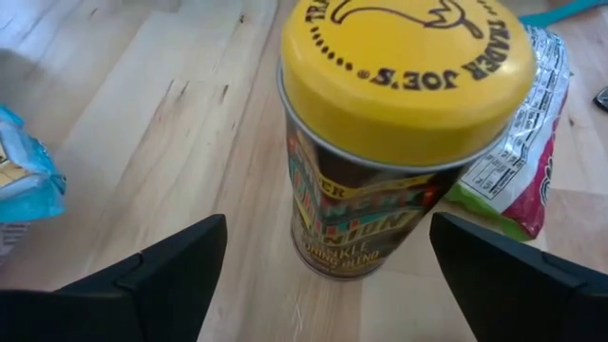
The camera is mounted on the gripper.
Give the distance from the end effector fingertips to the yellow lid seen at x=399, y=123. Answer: roughly 67 millimetres
